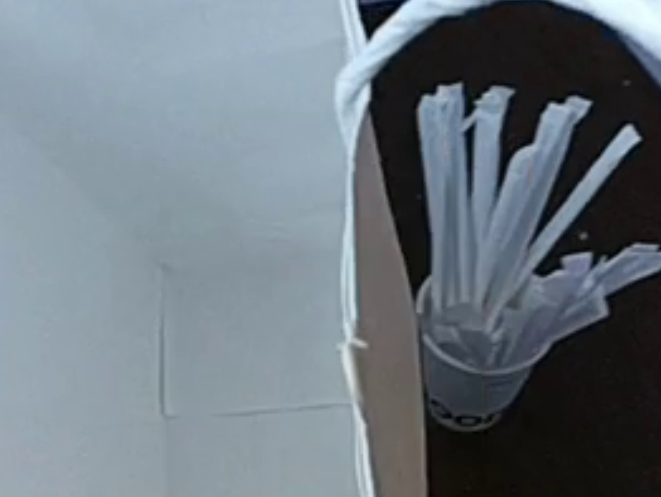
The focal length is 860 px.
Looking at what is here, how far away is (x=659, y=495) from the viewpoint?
0.555 m

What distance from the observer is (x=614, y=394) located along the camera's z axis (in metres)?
0.607

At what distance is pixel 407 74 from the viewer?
82.7 cm

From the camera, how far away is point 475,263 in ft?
1.736

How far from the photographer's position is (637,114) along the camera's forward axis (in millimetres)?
787
